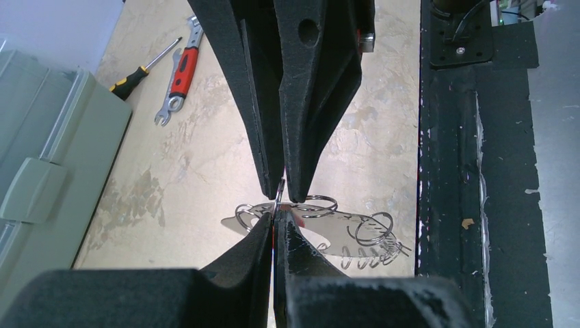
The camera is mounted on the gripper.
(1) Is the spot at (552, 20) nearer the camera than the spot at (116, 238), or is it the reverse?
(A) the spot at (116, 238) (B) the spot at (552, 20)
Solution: B
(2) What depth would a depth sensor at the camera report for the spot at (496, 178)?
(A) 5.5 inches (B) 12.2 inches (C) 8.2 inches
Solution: B
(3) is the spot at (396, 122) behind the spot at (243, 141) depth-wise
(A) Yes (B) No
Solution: B
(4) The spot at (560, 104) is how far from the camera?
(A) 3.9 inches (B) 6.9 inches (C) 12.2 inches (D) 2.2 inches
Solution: C
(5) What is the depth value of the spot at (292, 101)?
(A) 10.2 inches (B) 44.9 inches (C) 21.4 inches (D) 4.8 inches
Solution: D
